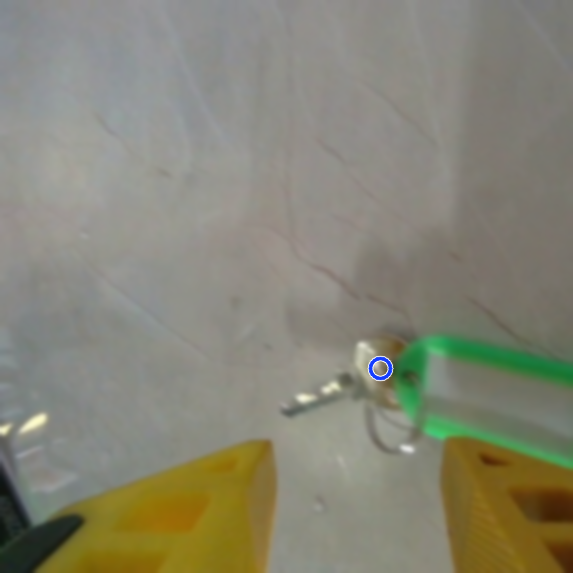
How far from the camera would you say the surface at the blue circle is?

11.0 cm

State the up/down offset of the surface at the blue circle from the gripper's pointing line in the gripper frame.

0.7 cm up

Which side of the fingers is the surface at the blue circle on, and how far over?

0.6 cm right

